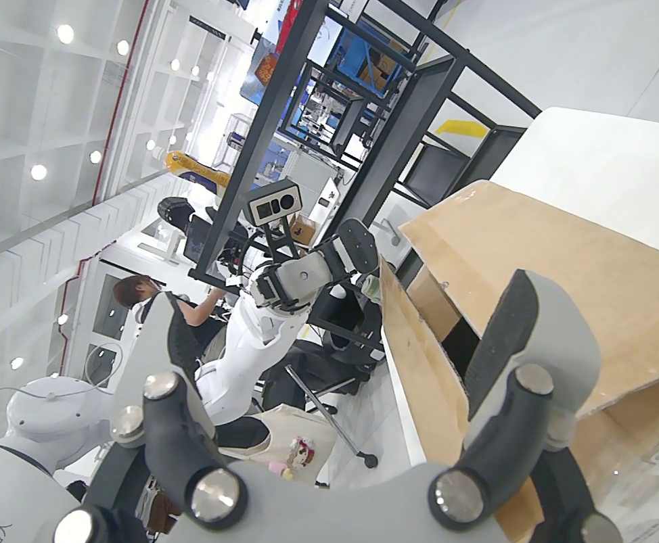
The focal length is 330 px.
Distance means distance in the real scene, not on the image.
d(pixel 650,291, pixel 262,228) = 353 millimetres
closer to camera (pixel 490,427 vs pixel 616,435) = pixel 490,427
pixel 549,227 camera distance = 254 millimetres
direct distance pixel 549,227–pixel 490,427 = 249 millimetres
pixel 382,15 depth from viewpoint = 3093 millimetres
